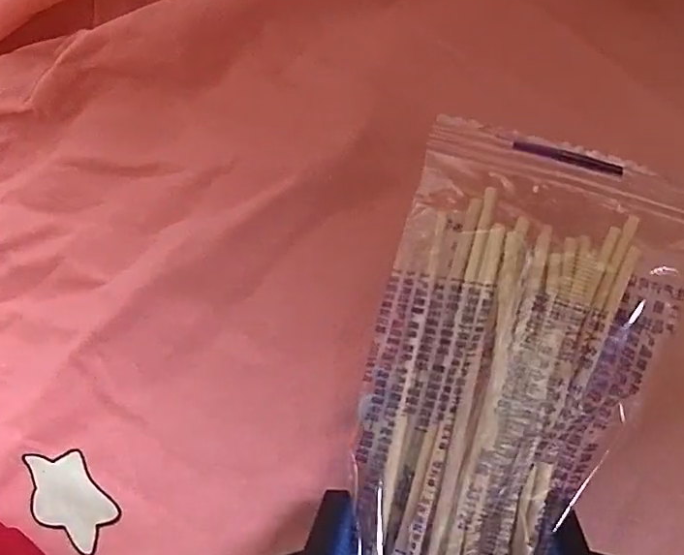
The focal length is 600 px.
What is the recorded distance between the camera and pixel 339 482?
0.13m

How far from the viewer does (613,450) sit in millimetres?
117

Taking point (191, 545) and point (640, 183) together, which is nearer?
point (640, 183)

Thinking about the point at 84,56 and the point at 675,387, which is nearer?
the point at 675,387

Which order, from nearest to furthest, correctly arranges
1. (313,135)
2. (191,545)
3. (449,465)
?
(449,465) → (191,545) → (313,135)

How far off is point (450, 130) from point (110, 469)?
117 mm

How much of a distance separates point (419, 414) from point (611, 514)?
51 millimetres

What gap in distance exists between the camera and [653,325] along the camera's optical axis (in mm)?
103

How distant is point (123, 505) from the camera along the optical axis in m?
0.14

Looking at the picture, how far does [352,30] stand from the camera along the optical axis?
15.4cm

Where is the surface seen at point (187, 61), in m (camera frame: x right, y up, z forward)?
(-0.047, 0.064, 0.163)

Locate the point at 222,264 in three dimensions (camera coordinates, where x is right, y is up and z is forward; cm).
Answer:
(-3.0, 0.4, 14.8)

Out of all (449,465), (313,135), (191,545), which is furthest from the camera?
(313,135)

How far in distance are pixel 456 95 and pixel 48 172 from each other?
0.12 metres

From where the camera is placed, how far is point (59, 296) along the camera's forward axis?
0.16 m

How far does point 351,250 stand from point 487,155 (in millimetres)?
40

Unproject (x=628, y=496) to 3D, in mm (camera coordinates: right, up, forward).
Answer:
(62, -48, 113)

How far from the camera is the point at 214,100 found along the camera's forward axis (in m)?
0.16

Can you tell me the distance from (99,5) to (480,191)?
0.15 metres

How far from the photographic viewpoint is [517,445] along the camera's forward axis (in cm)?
10.4

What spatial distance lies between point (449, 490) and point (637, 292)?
53 millimetres

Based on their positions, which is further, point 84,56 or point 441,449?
point 84,56

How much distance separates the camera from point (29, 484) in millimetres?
145
